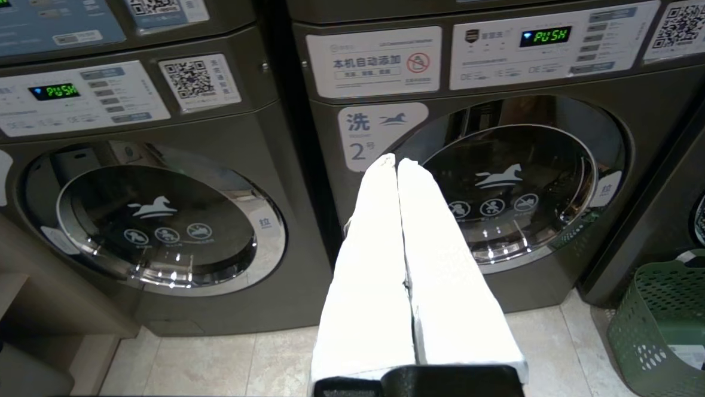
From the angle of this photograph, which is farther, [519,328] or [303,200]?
[519,328]

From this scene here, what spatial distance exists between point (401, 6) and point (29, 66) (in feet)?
1.801

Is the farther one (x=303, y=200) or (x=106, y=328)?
(x=106, y=328)

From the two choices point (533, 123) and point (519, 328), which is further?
point (519, 328)

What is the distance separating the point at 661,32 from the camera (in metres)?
0.559

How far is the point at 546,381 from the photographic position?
1.116m

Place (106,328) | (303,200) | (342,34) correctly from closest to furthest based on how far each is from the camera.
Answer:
1. (342,34)
2. (303,200)
3. (106,328)

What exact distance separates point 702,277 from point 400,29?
106.1cm

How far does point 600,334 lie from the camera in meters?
1.172

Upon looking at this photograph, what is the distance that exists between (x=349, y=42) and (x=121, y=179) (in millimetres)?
544

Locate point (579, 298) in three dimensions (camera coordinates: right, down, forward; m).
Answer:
(0.736, 0.324, 1.254)

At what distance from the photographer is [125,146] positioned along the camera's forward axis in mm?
708

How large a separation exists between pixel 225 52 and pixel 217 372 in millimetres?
1053

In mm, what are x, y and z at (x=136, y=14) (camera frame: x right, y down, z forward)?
(-292, -248, 530)

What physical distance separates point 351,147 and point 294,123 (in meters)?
0.120

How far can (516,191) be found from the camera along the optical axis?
82.2 cm

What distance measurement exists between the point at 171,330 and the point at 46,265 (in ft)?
1.411

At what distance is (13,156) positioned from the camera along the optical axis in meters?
0.734

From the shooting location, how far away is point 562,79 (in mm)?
609

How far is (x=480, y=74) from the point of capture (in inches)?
23.52

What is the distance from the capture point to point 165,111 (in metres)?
0.649

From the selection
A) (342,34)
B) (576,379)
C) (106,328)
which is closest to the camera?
(342,34)

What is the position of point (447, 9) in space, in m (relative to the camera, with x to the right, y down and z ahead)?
(0.127, -0.254, 0.522)
